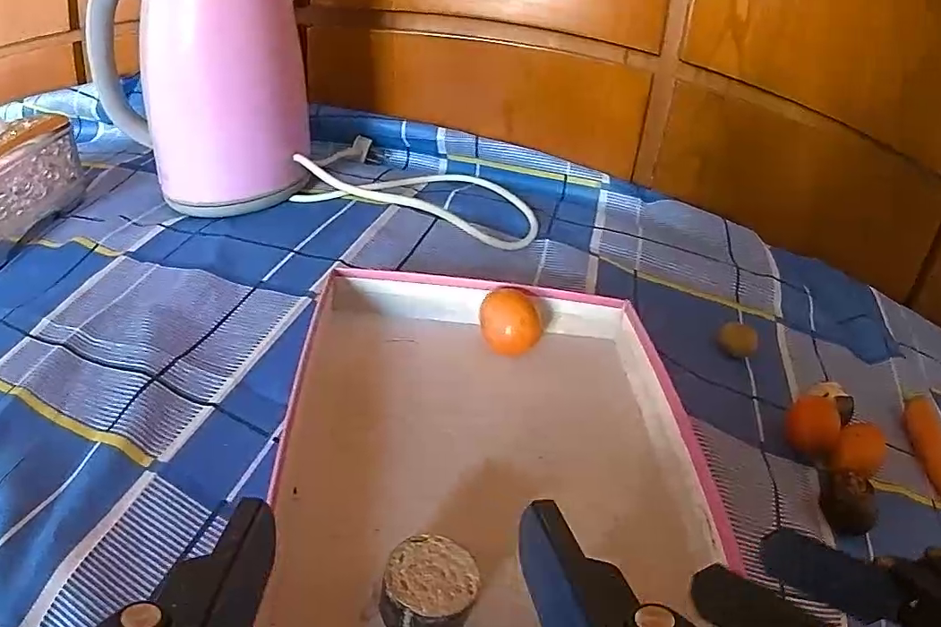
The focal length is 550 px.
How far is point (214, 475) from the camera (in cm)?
24.6
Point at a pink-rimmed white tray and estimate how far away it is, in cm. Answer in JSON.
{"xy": [662, 390], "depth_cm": 27.2}
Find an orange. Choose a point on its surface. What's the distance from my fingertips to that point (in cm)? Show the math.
Where the fingertips would meet: pixel (393, 506), depth ≈ 13.1 cm
Orange: pixel (509, 321), depth ≈ 30.7 cm
Ahead = object depth - fingertip depth = 30.7 - 13.1 = 17.6 cm
Right of the fingertips ≈ 6.6 cm
Down from the fingertips ≈ -5.9 cm
Straight-line distance = √(ahead² + right² + down²) = √(17.6² + 6.6² + (-5.9)²) = 19.7 cm
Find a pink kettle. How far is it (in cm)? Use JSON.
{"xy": [221, 81], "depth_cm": 38.5}
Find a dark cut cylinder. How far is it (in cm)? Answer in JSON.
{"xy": [429, 588], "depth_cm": 17.9}
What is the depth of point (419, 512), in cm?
23.5
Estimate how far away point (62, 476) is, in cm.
23.2
